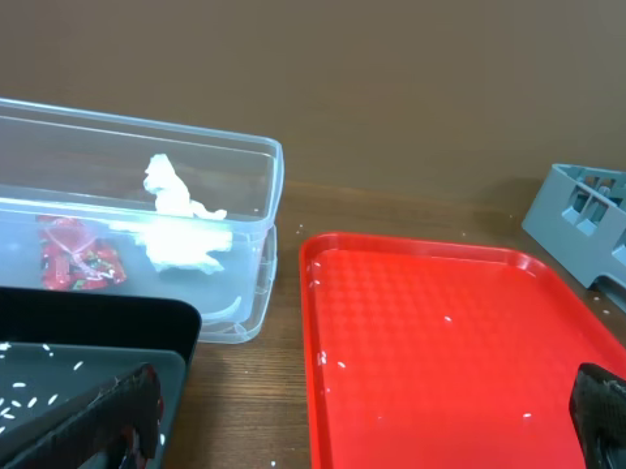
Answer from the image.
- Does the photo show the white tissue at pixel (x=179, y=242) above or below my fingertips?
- In the photo, the white tissue at pixel (x=179, y=242) is above the fingertips.
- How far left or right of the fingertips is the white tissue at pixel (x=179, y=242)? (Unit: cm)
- 12.5 cm to the left to line up with the white tissue at pixel (x=179, y=242).
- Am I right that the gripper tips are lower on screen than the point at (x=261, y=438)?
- No.
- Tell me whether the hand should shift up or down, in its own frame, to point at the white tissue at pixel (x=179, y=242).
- For pointing at the white tissue at pixel (x=179, y=242), the required vertical shift in the gripper frame is down.
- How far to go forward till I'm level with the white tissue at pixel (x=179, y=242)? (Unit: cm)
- Approx. 17.5 cm.
